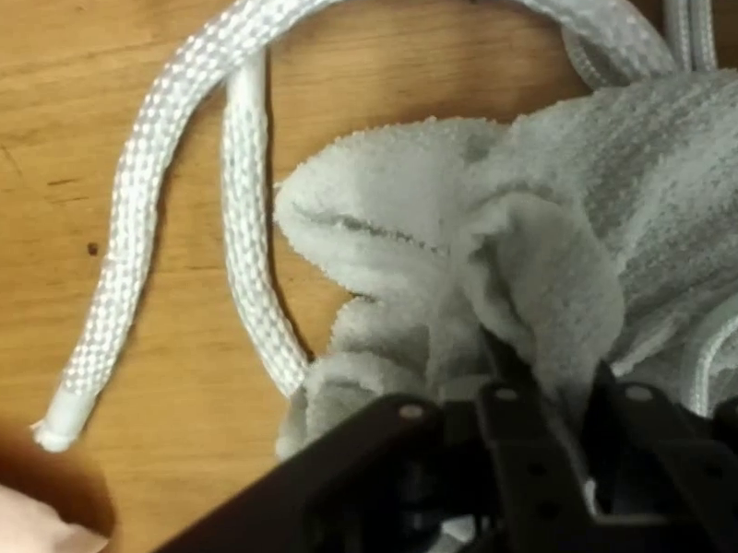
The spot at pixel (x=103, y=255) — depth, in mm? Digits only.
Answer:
243
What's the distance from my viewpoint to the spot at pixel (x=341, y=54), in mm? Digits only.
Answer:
198
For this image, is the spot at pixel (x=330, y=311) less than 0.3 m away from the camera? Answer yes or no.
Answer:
Yes
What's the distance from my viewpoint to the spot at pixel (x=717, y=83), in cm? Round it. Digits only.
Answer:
15
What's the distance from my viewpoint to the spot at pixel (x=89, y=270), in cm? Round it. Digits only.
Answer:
25
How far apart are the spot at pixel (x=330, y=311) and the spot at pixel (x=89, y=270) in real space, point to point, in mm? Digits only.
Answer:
89
